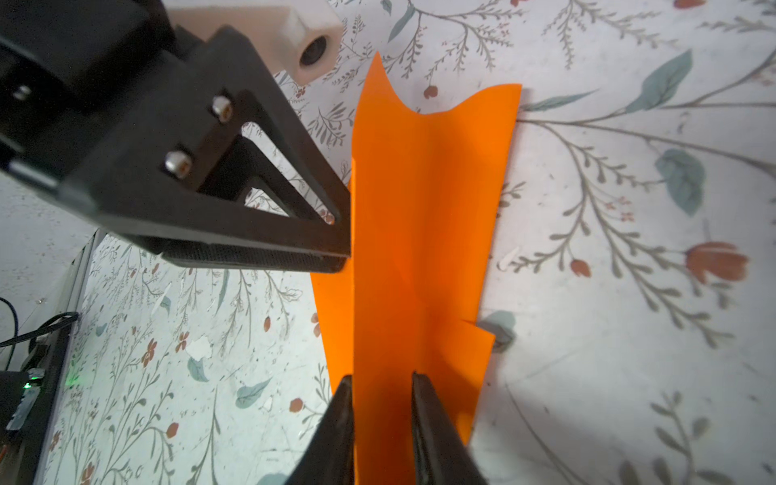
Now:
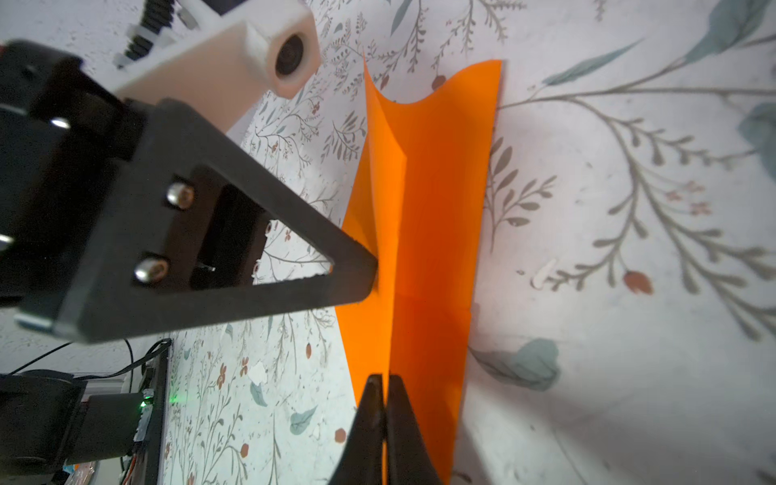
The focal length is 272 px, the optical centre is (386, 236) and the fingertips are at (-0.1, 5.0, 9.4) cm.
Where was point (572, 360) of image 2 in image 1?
[526, 328]
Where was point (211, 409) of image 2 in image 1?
[129, 389]
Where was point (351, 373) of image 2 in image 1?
[323, 342]
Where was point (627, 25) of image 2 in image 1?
[587, 77]
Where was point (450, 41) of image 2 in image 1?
[444, 59]
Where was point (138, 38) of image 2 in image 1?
out of view
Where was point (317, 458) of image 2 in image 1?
[266, 430]
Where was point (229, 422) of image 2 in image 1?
[154, 401]
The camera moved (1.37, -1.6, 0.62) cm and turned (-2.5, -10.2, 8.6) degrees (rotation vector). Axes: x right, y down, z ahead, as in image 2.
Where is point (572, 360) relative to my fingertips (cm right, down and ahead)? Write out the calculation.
Match in image 1: (526, 328)
Lens distortion: small
Without the rotation = (526, 328) rotated by (2.5, 10.2, -8.6) degrees = (605, 297)
Shift in y = 297 - 360 = -63 px
Pixels from centre = 297 - 236 = 61 px
Depth = (focal length * move down - pixels from centre * move ahead) / shift = (272 * (-1.6) - 61 * 0.62) / (-63) = (-435.2 - 37.82) / (-63) = -473.02 / (-63) = 7.5 cm
Right of the camera ≈ 5.2 cm
Down from the camera ≈ 3.2 cm
From the fingertips = (right, down, depth) - fingertips = (5.2, 3.2, 7.5) - (-0.1, 5.0, 9.4) = (5.3, -1.8, -1.9) cm
Between the fingers? no
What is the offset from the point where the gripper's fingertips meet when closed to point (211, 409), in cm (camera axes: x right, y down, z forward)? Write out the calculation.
Match in image 1: (129, 389)
Lens distortion: small, but non-square pixels can throw off triangulation
Estimated depth ≈ 23.6 cm
Right of the camera ≈ -15.3 cm
Down from the camera ≈ 14.1 cm
From the fingertips = (right, down, depth) - fingertips = (-15.3, 14.1, 23.6) - (-0.1, 5.0, 9.4) = (-15.2, 9.1, 14.2) cm
Between the fingers? no
